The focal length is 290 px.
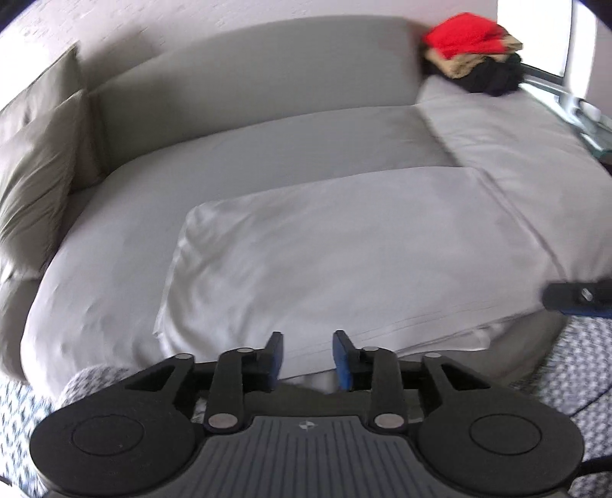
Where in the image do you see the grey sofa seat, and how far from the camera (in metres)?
(267, 145), 0.527 metres

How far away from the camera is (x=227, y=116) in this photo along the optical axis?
634 mm

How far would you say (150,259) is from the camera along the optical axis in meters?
0.36

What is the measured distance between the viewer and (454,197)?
33.9 centimetres

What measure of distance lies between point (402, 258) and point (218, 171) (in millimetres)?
372

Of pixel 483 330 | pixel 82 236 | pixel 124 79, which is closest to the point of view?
pixel 483 330

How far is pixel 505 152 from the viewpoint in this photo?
0.38m

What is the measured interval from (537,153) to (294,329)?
0.48 metres

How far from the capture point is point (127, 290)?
0.32 m

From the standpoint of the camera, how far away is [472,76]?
47.0cm

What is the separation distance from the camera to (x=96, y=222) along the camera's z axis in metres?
0.47

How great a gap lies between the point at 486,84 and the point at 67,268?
3.119 ft

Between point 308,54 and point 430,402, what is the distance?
2.422ft

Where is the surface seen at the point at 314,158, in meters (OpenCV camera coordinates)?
(0.009, -0.183, 0.467)

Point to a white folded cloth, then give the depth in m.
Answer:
[344,253], 0.305 m

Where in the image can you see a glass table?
[585,114]

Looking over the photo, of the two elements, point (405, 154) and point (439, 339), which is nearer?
point (439, 339)

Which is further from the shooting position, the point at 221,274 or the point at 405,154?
the point at 405,154

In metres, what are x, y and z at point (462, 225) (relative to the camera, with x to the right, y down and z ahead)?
(0.183, -0.047, 0.302)

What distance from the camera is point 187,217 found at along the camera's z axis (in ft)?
1.33
